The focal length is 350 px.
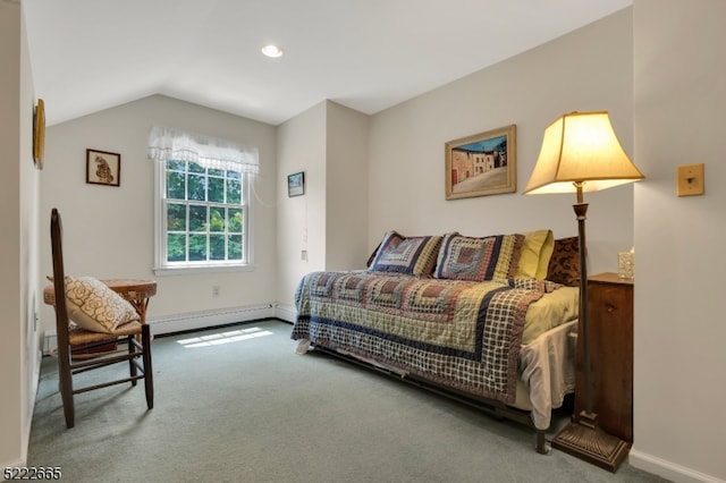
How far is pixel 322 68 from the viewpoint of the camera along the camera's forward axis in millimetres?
3043

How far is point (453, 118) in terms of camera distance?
323cm

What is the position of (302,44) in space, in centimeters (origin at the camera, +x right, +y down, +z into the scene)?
(-46, -150, 270)

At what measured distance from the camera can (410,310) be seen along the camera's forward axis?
2.21m

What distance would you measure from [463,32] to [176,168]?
3.03 meters

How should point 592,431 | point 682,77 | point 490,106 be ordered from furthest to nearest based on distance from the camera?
point 490,106, point 592,431, point 682,77

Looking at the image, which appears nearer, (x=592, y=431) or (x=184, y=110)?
(x=592, y=431)

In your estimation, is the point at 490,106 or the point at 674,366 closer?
the point at 674,366

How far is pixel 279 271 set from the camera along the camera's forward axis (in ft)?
14.4

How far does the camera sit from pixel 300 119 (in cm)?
405

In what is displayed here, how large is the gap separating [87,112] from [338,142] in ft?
7.45

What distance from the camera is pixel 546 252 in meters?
2.42

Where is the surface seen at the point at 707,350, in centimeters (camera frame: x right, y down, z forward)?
(128, 41, 131)

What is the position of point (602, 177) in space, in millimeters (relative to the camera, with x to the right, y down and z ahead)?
(938, -251, 1384)

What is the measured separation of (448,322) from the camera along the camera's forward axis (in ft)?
6.53

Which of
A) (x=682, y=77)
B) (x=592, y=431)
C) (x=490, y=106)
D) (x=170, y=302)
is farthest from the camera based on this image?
(x=170, y=302)

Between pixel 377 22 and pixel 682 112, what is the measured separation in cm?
184

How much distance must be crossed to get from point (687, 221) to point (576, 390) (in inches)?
37.1

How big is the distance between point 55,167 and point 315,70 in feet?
7.80

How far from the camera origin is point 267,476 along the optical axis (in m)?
1.44

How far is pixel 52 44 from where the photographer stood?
1945mm

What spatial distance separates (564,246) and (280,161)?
324 cm

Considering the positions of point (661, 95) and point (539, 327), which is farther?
point (539, 327)
